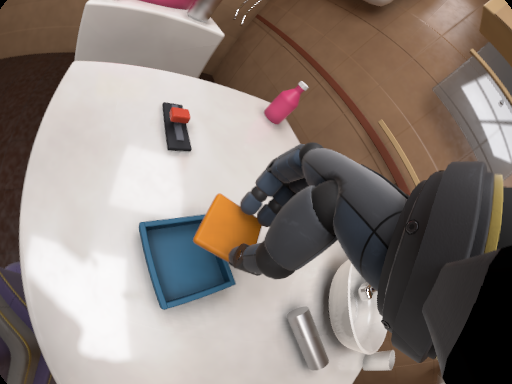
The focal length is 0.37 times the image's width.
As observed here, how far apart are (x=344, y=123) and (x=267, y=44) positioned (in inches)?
44.27

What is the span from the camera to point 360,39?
0.820 metres

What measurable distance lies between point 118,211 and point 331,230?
0.275 metres

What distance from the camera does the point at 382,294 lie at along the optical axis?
0.132 feet

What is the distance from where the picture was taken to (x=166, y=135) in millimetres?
330

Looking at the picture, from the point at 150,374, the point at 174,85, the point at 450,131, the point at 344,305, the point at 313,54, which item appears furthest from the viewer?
the point at 313,54

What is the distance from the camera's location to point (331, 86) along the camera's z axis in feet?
3.390

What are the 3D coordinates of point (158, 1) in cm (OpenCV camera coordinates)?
(-42.6, -83.2, 44.3)

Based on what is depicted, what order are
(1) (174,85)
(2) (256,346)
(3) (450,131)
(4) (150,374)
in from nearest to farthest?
(4) (150,374) → (2) (256,346) → (1) (174,85) → (3) (450,131)

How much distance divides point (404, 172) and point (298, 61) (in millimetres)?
1093

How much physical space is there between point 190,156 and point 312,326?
399 mm

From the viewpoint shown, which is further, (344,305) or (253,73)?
(253,73)

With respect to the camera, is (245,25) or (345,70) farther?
(245,25)

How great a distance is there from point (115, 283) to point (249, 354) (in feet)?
0.751

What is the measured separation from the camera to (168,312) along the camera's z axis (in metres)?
0.201

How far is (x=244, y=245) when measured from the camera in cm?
11.6

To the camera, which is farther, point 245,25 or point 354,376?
point 245,25

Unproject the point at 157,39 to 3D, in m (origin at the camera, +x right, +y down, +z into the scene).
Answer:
(-0.411, -0.637, 0.534)

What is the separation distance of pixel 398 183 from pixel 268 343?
3.161 feet

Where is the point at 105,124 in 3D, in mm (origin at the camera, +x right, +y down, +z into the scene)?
(-279, -125, 258)

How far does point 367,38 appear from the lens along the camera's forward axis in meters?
0.784

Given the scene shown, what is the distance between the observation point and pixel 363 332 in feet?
1.197

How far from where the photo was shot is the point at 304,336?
0.265m
